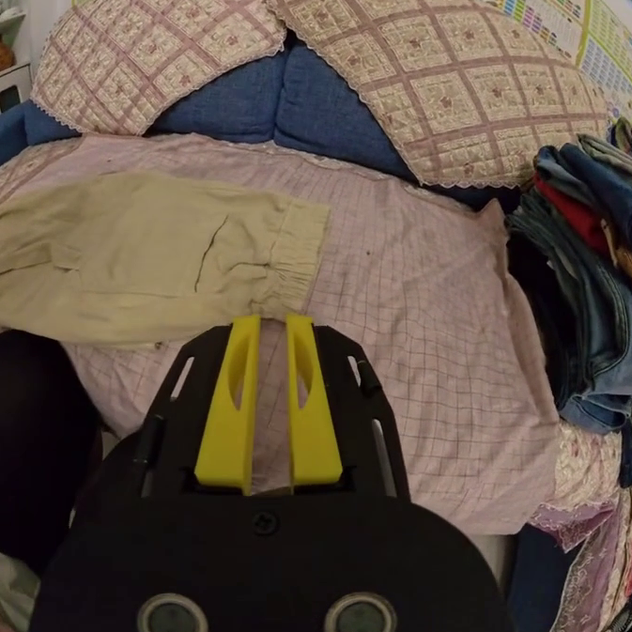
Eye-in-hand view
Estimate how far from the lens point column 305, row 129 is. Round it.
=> Maybe 23 inches.
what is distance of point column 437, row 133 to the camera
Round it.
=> Looks like 20 inches.
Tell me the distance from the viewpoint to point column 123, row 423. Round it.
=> Roughly 10 inches from the viewpoint.
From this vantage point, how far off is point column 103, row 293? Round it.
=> Roughly 10 inches.
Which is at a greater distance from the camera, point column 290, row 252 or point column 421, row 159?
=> Point column 421, row 159 is the more distant one.
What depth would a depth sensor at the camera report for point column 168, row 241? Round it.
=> The depth is 13 inches.
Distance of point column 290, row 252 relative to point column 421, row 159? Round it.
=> ~19 inches
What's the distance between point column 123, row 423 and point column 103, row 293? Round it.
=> About 7 inches.
